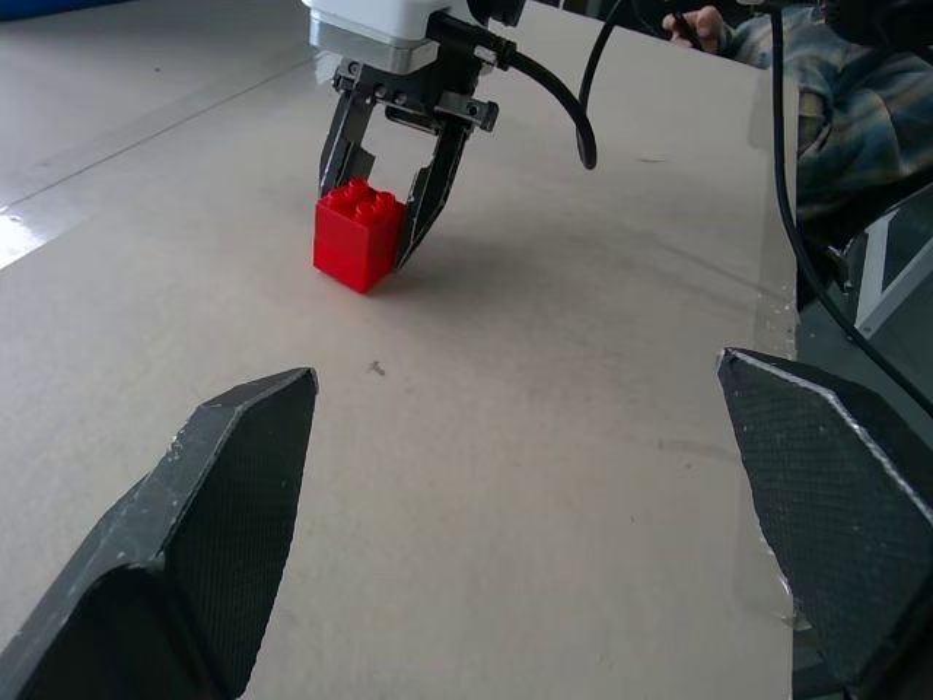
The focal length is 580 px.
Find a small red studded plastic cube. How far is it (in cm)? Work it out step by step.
Location: (357, 219)
Endpoints: (345, 283), (365, 182)
Apparent size = sqrt((365 - 345)**2 + (283 - 182)**2) = 103 px
True size ~ 4.8 cm
Distance = focal length * true size / apparent size = 580 * 4.8 / 103 = 27.0 cm
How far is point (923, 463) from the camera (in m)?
0.062
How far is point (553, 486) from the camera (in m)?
0.213
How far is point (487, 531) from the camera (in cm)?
19.6
